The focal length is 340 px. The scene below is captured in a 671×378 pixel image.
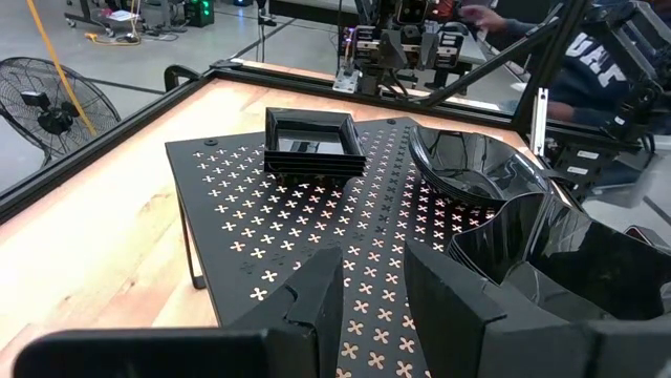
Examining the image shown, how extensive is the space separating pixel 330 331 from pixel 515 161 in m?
0.201

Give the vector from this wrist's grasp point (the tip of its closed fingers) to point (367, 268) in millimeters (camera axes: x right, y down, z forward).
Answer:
(5, 20, 66)

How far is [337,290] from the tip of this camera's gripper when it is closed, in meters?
0.027

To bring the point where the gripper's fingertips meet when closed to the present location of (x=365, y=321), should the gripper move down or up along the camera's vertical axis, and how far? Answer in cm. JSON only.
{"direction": "down", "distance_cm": 3.8}

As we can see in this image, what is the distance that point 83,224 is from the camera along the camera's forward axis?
0.372 metres

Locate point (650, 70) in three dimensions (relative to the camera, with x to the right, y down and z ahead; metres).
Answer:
(0.655, -0.254, 0.704)

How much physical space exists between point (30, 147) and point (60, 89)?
0.690 meters

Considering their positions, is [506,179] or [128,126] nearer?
[506,179]

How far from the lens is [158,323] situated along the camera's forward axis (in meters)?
0.293

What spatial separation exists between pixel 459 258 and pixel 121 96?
3.186 m

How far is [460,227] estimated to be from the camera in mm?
214

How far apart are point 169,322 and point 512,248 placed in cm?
28.0

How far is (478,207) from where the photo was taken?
21.6 centimetres

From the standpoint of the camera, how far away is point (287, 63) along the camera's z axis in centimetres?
331.3

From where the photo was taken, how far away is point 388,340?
0.144 m

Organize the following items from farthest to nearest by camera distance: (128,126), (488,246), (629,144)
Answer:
(629,144), (128,126), (488,246)

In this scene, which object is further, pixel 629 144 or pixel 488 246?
pixel 629 144

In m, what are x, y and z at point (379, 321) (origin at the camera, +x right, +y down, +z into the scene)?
(0.018, 0.057, 0.150)

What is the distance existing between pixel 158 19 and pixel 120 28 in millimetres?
608

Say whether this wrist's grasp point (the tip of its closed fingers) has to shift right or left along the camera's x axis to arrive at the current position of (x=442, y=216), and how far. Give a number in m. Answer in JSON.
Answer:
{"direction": "right", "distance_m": 0.058}

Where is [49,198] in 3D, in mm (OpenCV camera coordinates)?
(-341, 8, 396)

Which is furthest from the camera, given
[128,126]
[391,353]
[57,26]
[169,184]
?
[57,26]

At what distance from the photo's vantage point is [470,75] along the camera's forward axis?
76.5cm

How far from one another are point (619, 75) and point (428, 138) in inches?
32.75

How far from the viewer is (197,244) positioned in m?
0.173

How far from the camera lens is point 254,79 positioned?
79.7 cm
